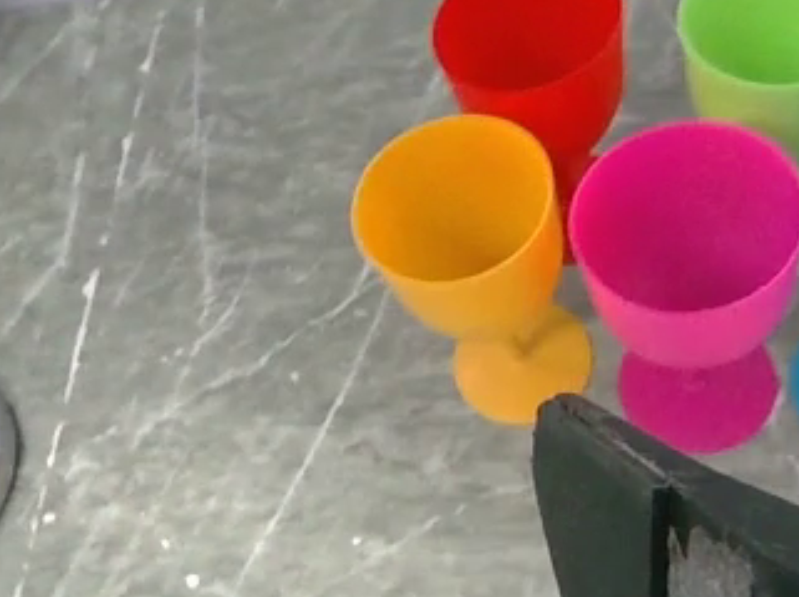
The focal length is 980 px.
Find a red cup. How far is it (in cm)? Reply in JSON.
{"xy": [526, 33], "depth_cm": 47.7}
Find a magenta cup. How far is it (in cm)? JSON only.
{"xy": [688, 220], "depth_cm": 40.8}
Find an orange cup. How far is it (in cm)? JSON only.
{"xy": [454, 202], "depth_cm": 45.3}
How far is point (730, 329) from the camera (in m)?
0.346
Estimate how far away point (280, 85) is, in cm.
70.0
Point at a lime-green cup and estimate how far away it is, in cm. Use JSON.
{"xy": [797, 11], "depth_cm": 42.5}
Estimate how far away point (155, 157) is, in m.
0.716
